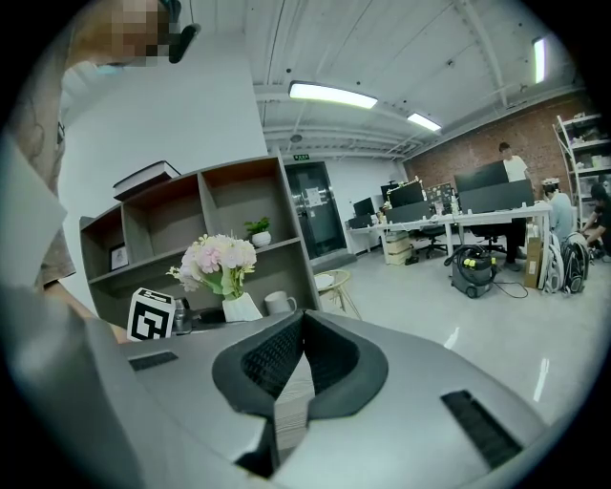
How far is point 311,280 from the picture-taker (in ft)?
1.53

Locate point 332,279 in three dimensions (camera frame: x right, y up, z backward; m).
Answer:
(0.271, -0.361, -1.349)

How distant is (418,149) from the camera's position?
3358mm

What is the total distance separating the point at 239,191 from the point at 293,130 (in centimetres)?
245.1

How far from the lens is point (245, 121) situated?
1.739 feet

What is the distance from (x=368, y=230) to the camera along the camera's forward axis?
9.716ft

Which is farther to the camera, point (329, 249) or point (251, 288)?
point (329, 249)

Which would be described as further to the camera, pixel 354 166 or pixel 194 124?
pixel 354 166

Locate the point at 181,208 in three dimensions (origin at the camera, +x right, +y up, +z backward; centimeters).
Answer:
(-47.4, 12.9, -45.3)

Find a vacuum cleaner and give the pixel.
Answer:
[473, 269]

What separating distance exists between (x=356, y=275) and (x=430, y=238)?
177.2 cm

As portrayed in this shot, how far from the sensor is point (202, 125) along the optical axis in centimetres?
47.0

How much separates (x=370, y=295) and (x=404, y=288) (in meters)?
0.46

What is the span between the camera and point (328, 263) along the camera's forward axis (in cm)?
328.7

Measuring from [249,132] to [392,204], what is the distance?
8.299 ft

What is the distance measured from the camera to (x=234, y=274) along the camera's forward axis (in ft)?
0.65

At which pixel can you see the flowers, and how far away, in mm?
(221, 255), 183 mm

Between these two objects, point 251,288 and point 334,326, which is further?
point 251,288

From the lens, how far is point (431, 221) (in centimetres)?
157.4

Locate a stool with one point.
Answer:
(334,284)
